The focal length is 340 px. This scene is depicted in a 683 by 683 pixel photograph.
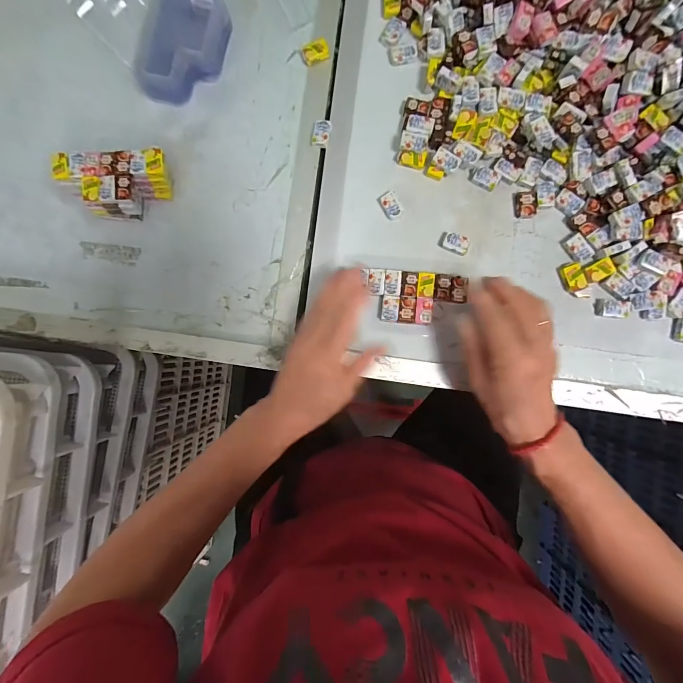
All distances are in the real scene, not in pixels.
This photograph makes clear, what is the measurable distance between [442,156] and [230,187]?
22.6 cm

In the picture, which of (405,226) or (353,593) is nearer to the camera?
(353,593)

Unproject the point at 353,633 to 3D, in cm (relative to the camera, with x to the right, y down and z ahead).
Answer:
(0.6, 15.4, 17.8)

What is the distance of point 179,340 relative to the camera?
1.197ft

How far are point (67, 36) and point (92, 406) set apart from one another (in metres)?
0.442

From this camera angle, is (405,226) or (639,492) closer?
(405,226)

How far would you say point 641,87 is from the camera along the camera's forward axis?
31.5 centimetres

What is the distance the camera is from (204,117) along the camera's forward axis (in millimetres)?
378

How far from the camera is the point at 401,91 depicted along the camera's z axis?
14.02 inches

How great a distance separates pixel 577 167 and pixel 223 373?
3.063 ft

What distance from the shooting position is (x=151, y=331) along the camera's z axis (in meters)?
0.370

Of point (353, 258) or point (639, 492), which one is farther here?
point (639, 492)

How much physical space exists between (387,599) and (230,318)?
28.5cm

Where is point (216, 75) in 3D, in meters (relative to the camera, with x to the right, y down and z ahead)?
(-0.139, -0.295, 0.373)

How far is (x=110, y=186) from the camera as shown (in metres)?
0.339

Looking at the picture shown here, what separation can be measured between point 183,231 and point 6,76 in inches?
11.22

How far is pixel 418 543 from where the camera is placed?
0.831 feet

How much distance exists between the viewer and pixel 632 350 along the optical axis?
0.336m

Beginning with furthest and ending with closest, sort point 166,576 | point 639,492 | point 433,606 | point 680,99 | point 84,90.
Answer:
point 639,492 → point 84,90 → point 680,99 → point 166,576 → point 433,606

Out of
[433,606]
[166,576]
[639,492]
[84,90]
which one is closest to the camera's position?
[433,606]

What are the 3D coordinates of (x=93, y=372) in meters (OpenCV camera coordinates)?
(-0.325, 0.041, 0.443)

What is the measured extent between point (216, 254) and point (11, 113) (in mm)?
297

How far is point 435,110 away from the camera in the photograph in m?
0.348
